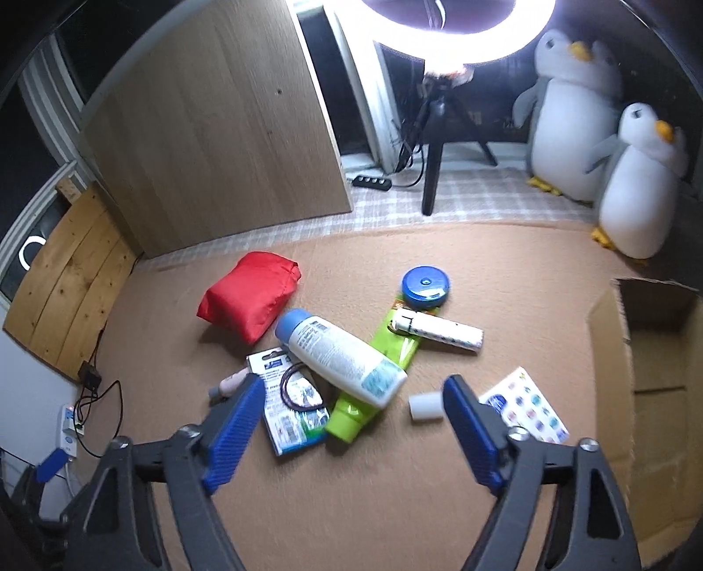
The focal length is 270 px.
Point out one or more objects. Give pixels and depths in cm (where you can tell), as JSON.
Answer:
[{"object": "open cardboard box", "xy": [650, 351]}, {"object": "red pouch", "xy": [248, 298], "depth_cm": 28.8}, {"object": "green tube", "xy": [351, 417], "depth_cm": 20.7}, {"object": "carded packet", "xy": [277, 419], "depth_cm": 22.4}, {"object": "blue cap", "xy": [292, 324], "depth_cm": 26.7}, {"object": "brown blanket", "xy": [440, 246], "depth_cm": 31.1}]

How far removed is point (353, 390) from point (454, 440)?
0.316 ft

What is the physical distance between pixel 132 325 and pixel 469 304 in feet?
1.95

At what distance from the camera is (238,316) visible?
0.28 meters

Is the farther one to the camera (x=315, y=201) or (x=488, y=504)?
(x=315, y=201)

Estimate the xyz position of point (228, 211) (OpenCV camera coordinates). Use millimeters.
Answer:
(-223, -167, 429)

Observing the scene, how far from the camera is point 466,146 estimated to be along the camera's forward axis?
0.40 meters

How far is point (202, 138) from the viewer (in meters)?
0.33

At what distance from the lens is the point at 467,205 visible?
1.125ft

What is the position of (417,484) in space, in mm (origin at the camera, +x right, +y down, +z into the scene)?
(52, 147, 181)

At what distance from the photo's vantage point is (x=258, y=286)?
0.30 metres

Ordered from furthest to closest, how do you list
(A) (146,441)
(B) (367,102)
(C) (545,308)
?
(B) (367,102), (A) (146,441), (C) (545,308)

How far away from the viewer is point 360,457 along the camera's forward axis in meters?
0.21

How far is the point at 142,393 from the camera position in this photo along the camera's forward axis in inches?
12.36

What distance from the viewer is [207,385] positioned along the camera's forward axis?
0.29 metres

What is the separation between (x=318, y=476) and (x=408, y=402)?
0.11 m

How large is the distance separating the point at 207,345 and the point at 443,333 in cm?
29.5

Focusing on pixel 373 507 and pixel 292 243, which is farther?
pixel 292 243
